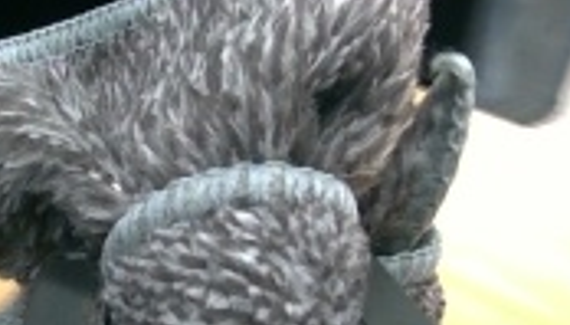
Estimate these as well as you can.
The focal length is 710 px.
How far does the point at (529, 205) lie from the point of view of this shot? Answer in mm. I'd say 461 millimetres.
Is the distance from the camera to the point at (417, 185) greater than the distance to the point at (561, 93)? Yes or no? No.
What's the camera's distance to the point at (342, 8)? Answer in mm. The depth is 92 millimetres.
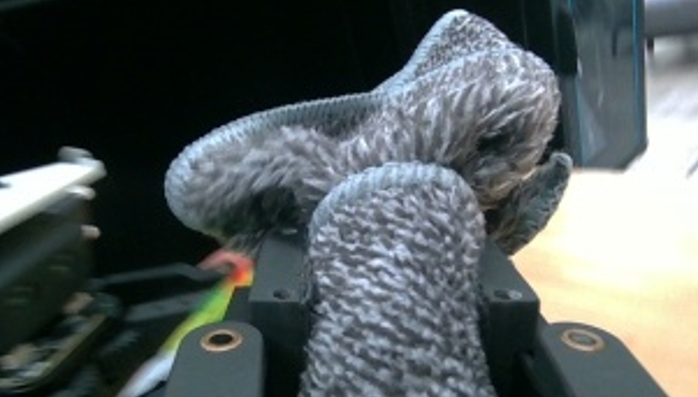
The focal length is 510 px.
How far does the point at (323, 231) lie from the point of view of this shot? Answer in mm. I'd say 85 millimetres.
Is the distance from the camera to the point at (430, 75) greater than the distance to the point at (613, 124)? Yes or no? No.
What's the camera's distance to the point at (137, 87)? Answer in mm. The depth is 1030 millimetres.
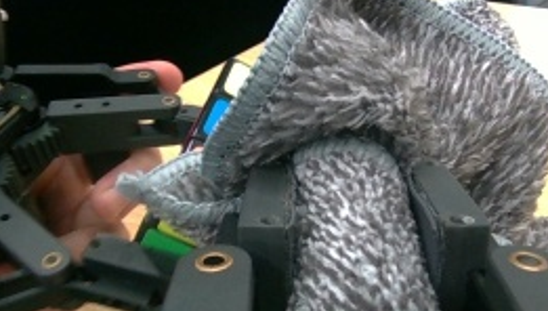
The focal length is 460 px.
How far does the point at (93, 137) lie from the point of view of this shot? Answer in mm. I'd say 185 millimetres.
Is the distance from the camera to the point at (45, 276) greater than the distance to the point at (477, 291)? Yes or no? Yes.
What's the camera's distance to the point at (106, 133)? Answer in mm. The depth is 185 millimetres.
